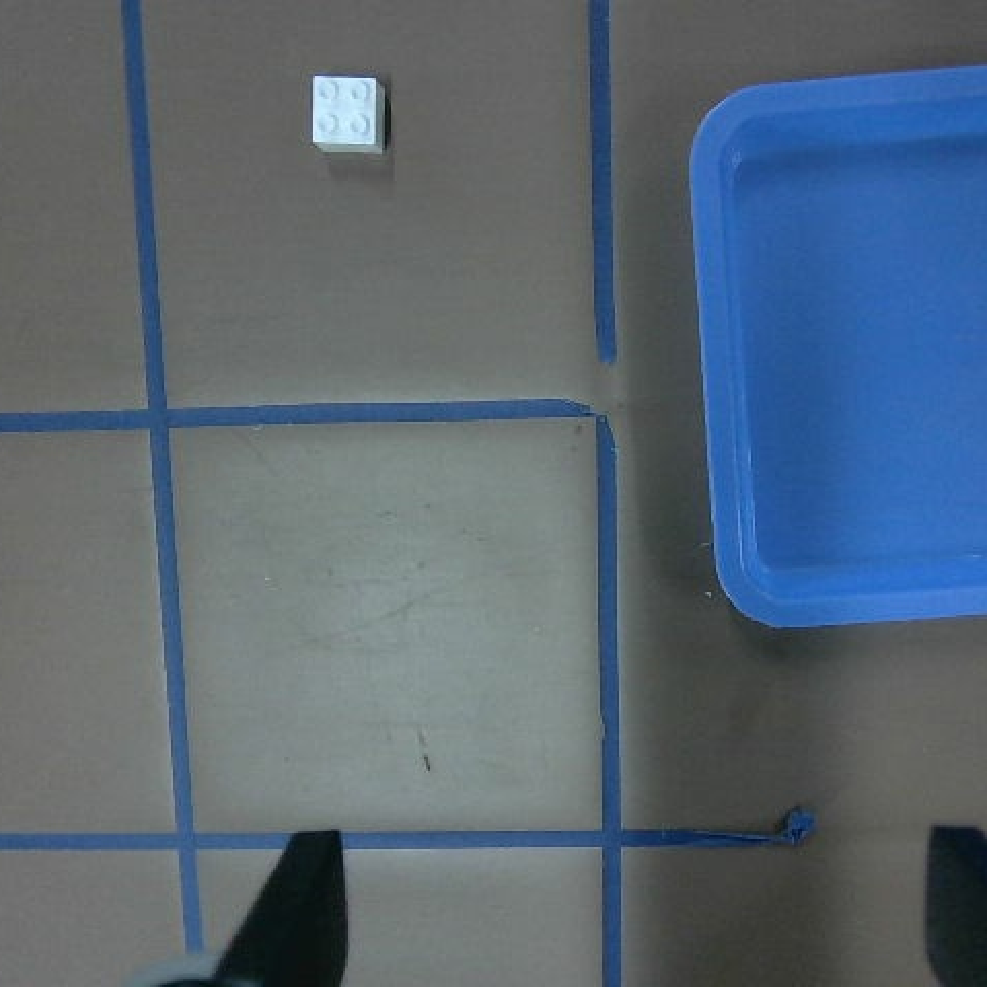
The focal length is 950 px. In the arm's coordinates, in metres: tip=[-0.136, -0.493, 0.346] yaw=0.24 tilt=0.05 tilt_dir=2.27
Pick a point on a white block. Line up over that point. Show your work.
White block: at (344, 101)
Spot straight below the gripper: (609, 556)
Error right in the image ≈ -0.128 m
Error up in the image ≈ 0.234 m
Image right, in the arm's axes = (cos(yaw), sin(yaw)) = (cos(0.24), sin(0.24)) = (0.971, 0.238)
Image up, in the arm's axes = (-sin(yaw), cos(yaw)) = (-0.238, 0.971)
Move = error right × image right + error up × image up = -0.128 × (0.971, 0.238) + 0.234 × (-0.238, 0.971) = (-0.180, 0.197) m
New position = tip + move = (-0.136, -0.493) + (-0.180, 0.197) = (-0.316, -0.296) m
Length of the move = √((-0.180)² + 0.197²) = 0.267 m
Already lined up (within 0.02 m)? 0.267 ≥ 0.02, so no
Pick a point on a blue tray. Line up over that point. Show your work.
Blue tray: at (961, 262)
Spot straight below the gripper: (609, 556)
Error right in the image ≈ 0.184 m
Error up in the image ≈ 0.151 m
Image right, in the arm's axes = (cos(yaw), sin(yaw)) = (cos(0.24), sin(0.24)) = (0.971, 0.238)
Image up, in the arm's axes = (-sin(yaw), cos(yaw)) = (-0.238, 0.971)
Move = error right × image right + error up × image up = 0.184 × (0.971, 0.238) + 0.151 × (-0.238, 0.971) = (0.143, 0.190) m
New position = tip + move = (-0.136, -0.493) + (0.143, 0.190) = (0.007, -0.303) m
Length of the move = √(0.143² + 0.190²) = 0.238 m
Already lined up (within 0.02 m)? 0.238 ≥ 0.02, so no
